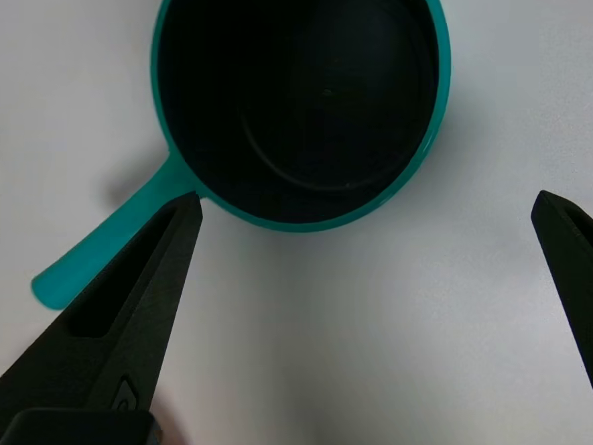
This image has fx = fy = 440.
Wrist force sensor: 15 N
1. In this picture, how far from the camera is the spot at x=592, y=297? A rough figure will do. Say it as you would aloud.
Eighty-five millimetres
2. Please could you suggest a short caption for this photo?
Empty teal pan near a gripper
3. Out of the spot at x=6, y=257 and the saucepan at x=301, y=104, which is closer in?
The saucepan at x=301, y=104
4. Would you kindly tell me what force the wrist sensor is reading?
The wrist force sensor reads 15 N.
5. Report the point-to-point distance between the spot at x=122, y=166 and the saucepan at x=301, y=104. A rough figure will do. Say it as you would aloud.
One hundred twenty-one millimetres
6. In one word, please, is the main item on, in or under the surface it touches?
On
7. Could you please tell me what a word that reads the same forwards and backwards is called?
A palindrome
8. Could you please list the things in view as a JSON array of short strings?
["teal pan with a black interior", "black gripper fingers", "pale tabletop"]
